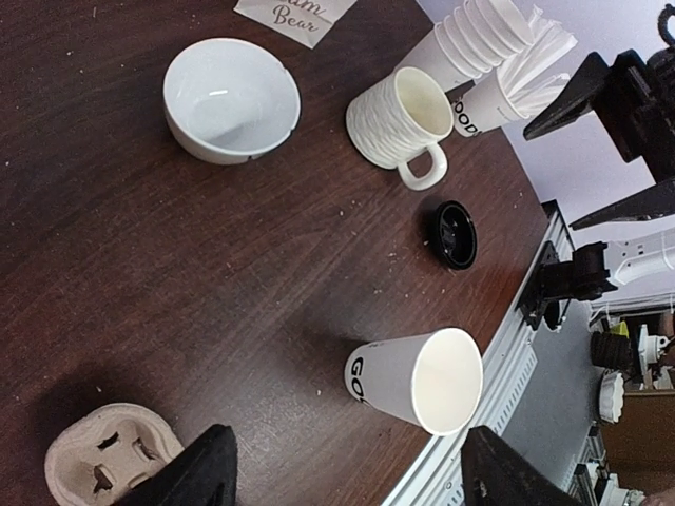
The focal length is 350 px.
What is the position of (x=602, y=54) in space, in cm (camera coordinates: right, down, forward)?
(45.9, -37.6, 44.7)

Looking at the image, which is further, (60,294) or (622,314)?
(622,314)

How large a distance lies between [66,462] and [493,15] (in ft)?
1.786

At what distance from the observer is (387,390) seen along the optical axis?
0.888 ft

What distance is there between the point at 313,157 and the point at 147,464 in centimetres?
32.9

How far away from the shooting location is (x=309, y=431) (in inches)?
12.05

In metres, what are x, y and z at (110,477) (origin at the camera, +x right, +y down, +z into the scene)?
(-0.184, 0.166, 0.198)

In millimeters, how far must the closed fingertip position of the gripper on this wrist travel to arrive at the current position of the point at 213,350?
213

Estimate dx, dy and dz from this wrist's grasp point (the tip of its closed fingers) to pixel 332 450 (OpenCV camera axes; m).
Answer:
(-0.015, 0.130, 0.222)

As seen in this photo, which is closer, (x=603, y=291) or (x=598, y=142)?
(x=603, y=291)

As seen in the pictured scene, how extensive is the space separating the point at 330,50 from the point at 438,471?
1.819ft

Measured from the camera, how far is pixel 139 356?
0.238 meters

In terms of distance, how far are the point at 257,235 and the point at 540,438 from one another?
1.943 feet

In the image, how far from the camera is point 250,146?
28.0 cm

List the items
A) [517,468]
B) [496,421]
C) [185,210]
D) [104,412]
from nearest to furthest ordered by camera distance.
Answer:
[517,468] < [104,412] < [185,210] < [496,421]

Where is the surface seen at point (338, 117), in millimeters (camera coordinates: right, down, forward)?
(-11, -169, 389)

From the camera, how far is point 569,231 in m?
0.716

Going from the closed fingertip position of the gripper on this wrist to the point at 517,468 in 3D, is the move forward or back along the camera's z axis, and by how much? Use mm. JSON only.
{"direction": "back", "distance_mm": 28}

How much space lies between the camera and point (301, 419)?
0.304 m

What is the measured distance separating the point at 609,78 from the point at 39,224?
0.435 meters

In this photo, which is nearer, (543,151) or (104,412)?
(104,412)

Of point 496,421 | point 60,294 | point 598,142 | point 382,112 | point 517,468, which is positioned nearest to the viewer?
point 517,468

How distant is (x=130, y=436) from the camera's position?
217 millimetres

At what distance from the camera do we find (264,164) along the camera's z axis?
32.7 cm

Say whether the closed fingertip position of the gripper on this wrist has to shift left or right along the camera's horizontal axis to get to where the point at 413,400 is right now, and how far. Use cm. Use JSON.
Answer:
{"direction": "right", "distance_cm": 4.7}

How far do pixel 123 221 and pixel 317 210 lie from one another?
0.185 meters

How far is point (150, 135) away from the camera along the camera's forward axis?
10.55 inches
